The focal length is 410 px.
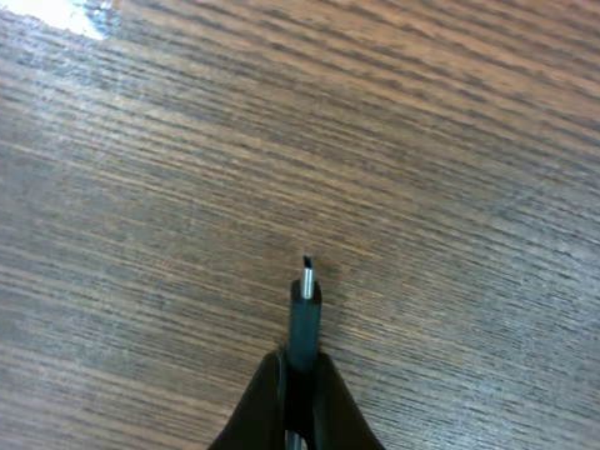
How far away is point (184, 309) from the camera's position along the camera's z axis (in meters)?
0.094

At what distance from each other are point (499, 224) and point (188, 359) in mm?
78

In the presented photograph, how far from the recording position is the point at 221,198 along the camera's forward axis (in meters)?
0.089

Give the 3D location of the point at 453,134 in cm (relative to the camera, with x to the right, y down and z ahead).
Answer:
(3.3, -1.9, 8.6)

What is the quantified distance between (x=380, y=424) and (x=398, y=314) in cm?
2.9

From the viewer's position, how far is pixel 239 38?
8.2 centimetres

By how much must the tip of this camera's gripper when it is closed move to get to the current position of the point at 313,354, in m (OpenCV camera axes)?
(0.003, -0.006, -0.007)

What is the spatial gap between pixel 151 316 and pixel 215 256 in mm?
21

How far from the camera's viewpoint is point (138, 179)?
0.289 feet

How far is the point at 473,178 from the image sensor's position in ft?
0.288

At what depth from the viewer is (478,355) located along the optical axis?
9.6cm

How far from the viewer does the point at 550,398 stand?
98 mm

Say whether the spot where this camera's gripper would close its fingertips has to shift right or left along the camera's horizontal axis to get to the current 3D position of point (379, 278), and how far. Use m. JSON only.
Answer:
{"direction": "right", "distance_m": 0.019}

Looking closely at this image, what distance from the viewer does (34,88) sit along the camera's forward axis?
0.084 m

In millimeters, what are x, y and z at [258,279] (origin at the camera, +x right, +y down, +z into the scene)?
(-10, 12, 93)

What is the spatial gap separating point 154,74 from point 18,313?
0.064 m

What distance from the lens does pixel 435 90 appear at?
0.084 metres

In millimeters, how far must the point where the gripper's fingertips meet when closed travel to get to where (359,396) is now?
17

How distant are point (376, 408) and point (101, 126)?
0.091m

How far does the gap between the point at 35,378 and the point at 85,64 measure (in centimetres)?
7.5

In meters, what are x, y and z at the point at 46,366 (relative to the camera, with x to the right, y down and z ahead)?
(-0.061, 0.034, 0.097)
